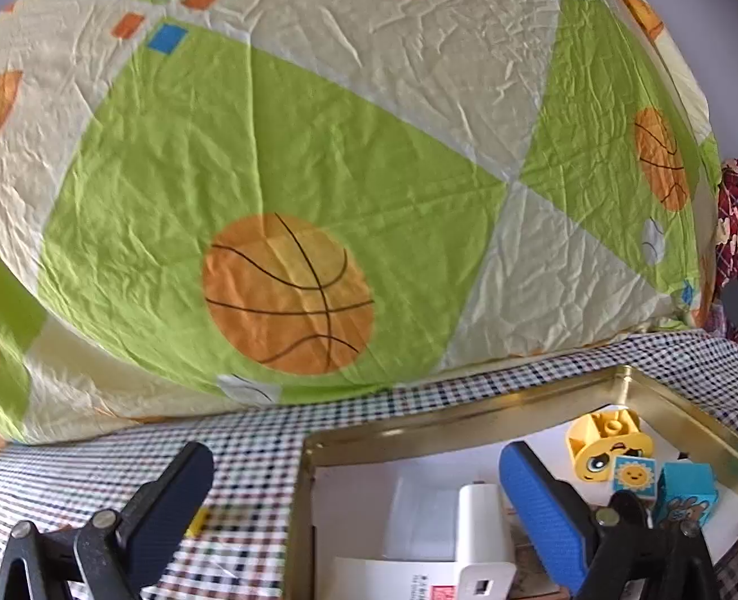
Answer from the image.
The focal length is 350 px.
### What's the camera depth reading for pixel 126,317? Reply in plain English.
Roughly 29.0 cm.

### If I'm looking through this camera, how far away is pixel 118,259? Reply in plain English.
It's roughly 27.3 cm from the lens.

### By how much does the camera's distance to pixel 500,143 exceed its distance to pixel 263,90? Reply in plain English.
4.2 cm behind.

### Quick one: depth of pixel 415,439? Reply in plain English.
Maybe 23.7 cm.

### Judging from the image, how far is pixel 415,439 from pixel 334,144? Reply in plain English.
Just about 25.7 cm.

### How far are pixel 118,259 and pixel 500,143 from each other? Reply in plain English.
approx 39.8 cm

### Can you tell how far pixel 332,357 is from the camera? Reply in plain English.
It's 32.5 cm away.

